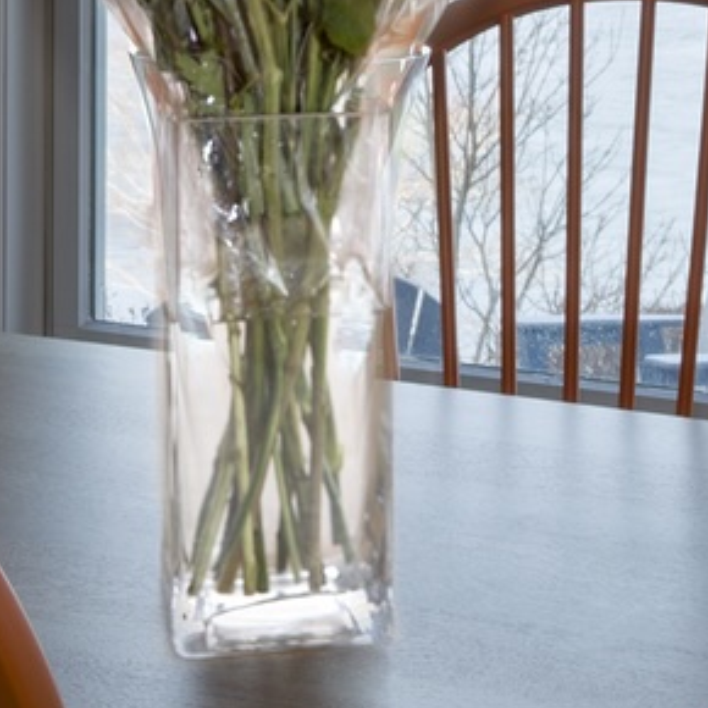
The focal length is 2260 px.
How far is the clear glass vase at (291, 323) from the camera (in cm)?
112.5
